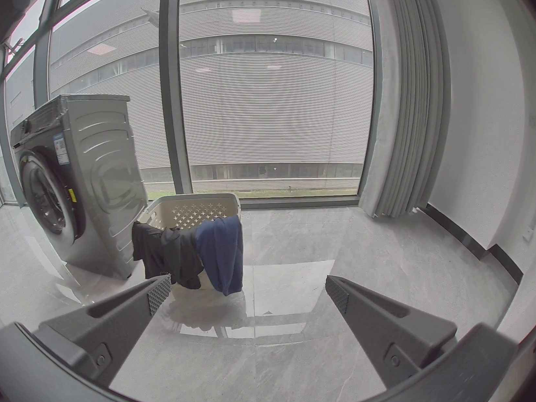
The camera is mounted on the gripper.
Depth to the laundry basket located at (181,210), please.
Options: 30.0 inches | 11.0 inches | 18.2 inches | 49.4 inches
30.0 inches
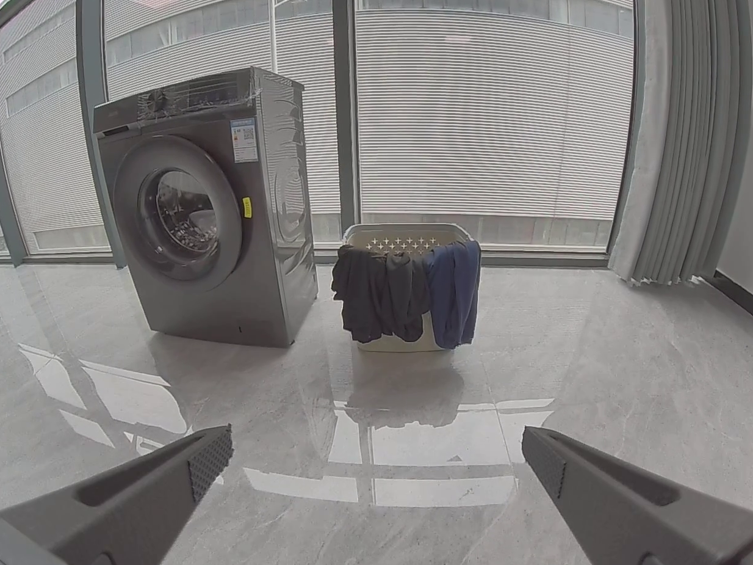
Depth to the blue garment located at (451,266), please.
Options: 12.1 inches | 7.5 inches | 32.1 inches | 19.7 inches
32.1 inches
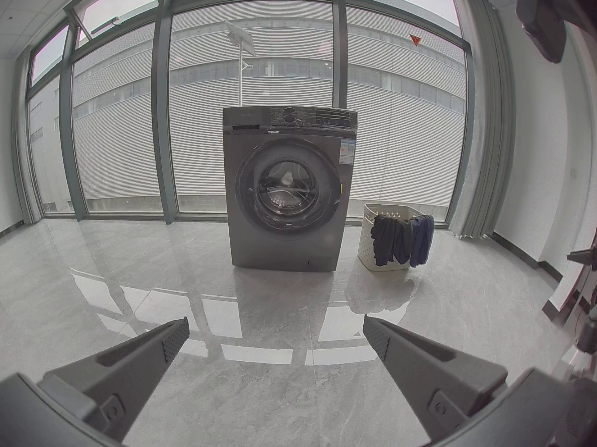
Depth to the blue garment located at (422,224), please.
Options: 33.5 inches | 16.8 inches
33.5 inches
